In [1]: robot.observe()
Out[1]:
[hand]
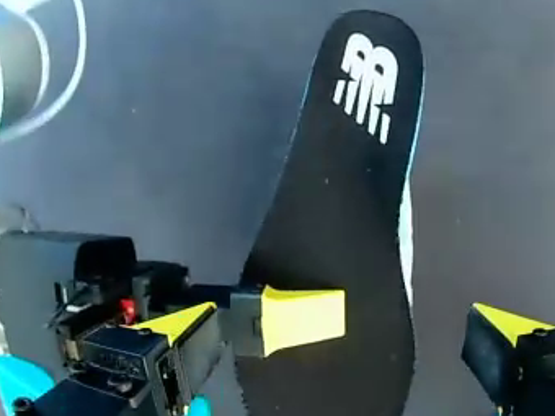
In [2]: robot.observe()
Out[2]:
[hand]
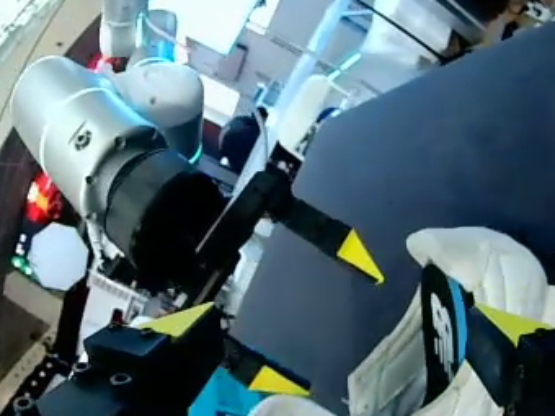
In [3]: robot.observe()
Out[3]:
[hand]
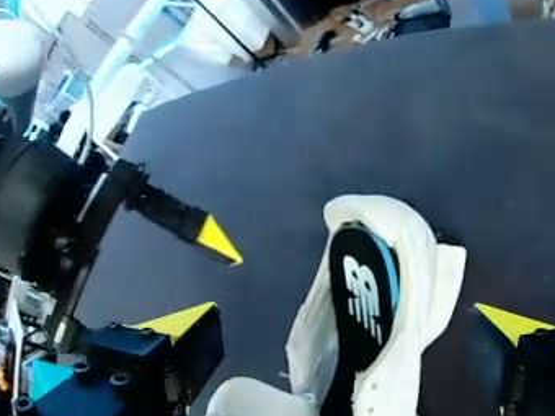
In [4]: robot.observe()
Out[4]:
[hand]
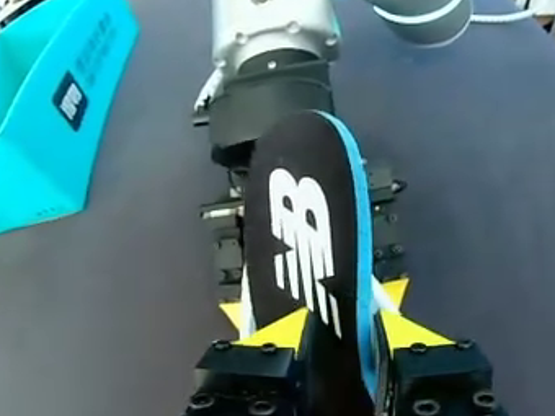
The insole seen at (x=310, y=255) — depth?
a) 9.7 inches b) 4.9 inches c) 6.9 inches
b) 4.9 inches

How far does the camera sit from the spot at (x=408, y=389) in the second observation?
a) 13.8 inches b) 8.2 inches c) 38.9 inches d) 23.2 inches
b) 8.2 inches

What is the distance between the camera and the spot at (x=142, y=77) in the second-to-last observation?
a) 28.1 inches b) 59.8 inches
b) 59.8 inches

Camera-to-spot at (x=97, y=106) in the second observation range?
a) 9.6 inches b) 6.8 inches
a) 9.6 inches

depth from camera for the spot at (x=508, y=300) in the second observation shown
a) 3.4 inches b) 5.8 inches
b) 5.8 inches

